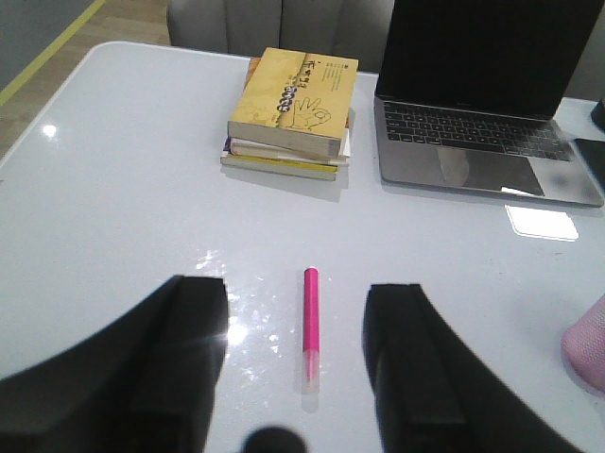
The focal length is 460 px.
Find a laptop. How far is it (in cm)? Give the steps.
Position in the image: (475, 71)
Edge pixels: (374, 103), (559, 103)
Size in the image = 559 − 374 = 185 px
Physical size ≈ 30.0 cm
Distance from the camera = focal length × physical size ÷ size in the image = 460 × 30.0 ÷ 185 = 74.6 cm
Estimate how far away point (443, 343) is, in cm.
9.0
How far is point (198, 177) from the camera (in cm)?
58.5
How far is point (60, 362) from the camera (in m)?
0.075
